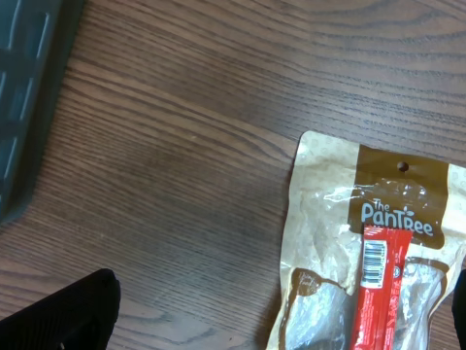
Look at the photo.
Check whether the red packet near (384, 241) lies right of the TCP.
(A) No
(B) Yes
(B)
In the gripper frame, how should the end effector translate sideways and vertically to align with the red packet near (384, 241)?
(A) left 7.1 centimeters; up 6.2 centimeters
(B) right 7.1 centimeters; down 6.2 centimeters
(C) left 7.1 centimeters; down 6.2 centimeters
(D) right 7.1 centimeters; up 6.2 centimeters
(B)
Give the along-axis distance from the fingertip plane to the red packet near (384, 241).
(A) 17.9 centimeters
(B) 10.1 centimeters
(B)
